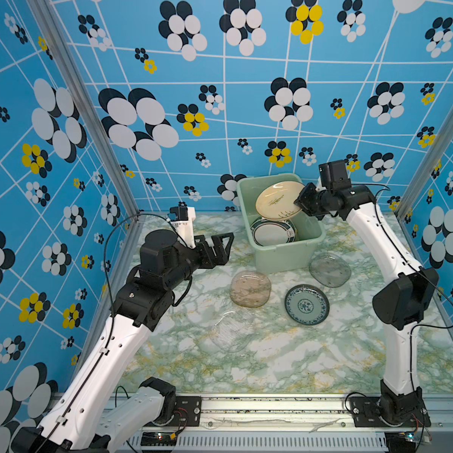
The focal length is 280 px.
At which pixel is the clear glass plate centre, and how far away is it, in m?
(233, 331), 0.894 m
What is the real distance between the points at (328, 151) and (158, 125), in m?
0.62
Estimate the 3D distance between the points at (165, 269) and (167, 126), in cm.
64.2
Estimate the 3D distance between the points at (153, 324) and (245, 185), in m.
0.72
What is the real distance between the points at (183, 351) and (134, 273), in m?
0.44
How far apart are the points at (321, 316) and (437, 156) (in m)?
0.71
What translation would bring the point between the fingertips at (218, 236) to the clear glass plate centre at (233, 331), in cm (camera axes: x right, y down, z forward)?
2.4, 30.4, 20.3
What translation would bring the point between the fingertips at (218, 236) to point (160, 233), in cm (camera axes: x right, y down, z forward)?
-8.7, -0.5, -17.7
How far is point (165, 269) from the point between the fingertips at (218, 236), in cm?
20.5
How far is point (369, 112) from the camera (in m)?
0.93
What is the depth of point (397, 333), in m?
0.58
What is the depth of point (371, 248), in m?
0.60
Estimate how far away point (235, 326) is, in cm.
90.6
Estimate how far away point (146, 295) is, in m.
0.49
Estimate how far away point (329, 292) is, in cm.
98.6
